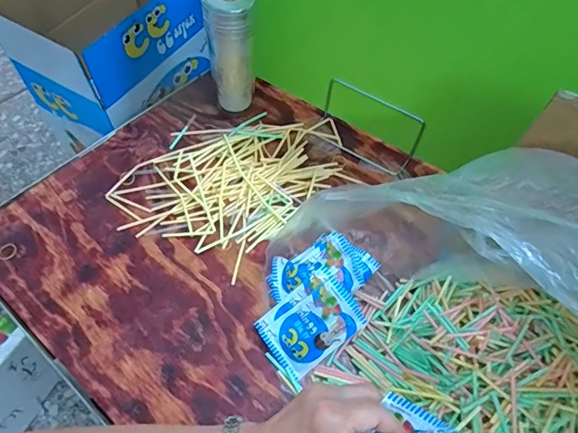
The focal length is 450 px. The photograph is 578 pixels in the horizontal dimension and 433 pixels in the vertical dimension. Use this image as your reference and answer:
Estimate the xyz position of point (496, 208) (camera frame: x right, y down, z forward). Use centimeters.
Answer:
(15.5, -0.6, 33.9)

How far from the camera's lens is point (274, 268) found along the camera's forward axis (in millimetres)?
545

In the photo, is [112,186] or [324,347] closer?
[324,347]

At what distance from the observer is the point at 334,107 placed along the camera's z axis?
2.241ft

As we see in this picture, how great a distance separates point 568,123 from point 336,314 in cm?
28.6

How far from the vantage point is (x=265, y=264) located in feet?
1.810

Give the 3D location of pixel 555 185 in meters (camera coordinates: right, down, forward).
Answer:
(0.203, -0.024, 0.347)

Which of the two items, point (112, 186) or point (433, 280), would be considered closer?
point (433, 280)

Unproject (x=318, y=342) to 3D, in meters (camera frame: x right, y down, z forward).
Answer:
(0.032, 0.139, 0.497)

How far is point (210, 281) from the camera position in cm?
54.9

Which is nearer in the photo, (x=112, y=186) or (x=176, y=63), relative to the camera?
(x=112, y=186)

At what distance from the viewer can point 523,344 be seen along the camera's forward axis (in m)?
0.464

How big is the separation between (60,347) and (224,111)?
0.402 metres

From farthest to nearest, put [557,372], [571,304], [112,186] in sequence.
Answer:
[112,186], [557,372], [571,304]

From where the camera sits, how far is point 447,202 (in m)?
0.355

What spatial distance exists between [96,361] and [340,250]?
0.985 feet

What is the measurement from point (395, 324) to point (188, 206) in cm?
30.0

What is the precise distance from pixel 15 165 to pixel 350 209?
1324mm

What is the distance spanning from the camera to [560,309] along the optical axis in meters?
0.471

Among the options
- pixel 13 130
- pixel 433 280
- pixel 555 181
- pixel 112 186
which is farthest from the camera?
pixel 13 130

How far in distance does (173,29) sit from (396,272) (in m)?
0.525

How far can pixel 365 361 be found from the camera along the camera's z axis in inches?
19.71

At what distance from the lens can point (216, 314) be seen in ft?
1.736
